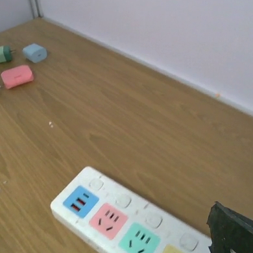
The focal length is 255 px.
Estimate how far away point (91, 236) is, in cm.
28.3
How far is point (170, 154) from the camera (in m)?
0.390
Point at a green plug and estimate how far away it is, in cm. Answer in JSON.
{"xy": [1, 54], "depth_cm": 61.9}
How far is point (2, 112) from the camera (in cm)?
49.8
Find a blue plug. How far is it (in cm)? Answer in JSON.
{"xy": [34, 51], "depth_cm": 60.5}
